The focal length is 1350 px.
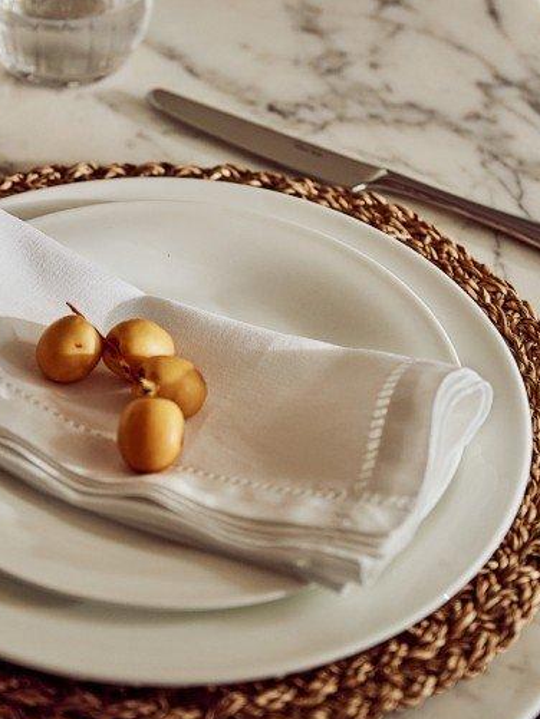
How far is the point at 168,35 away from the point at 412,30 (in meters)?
0.19

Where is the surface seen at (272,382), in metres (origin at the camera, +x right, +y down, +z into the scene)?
(0.00, 0.01, 0.68)

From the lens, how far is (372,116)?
990 mm

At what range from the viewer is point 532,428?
73 cm

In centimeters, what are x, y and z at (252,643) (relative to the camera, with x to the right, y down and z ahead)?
(-1, 12, 58)

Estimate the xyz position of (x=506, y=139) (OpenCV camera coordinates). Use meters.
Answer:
(0.17, -0.16, 0.98)

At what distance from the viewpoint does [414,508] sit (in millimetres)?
598

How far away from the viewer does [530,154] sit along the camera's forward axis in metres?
0.97

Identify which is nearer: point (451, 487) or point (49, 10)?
point (451, 487)

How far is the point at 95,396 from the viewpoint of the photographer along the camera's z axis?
2.23ft

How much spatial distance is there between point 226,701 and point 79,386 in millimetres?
189

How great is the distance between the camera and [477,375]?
68 centimetres

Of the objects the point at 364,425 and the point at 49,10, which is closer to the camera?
the point at 364,425

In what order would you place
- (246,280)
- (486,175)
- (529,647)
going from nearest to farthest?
(529,647) < (246,280) < (486,175)

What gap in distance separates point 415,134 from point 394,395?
1.22 feet

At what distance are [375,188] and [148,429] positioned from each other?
1.13ft

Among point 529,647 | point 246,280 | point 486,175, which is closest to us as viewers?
point 529,647

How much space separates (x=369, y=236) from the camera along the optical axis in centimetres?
82

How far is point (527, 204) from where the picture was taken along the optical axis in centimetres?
93

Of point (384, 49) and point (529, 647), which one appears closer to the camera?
point (529, 647)

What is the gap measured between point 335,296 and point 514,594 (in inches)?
8.3

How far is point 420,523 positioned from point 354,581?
6 centimetres

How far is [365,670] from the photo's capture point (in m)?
0.60
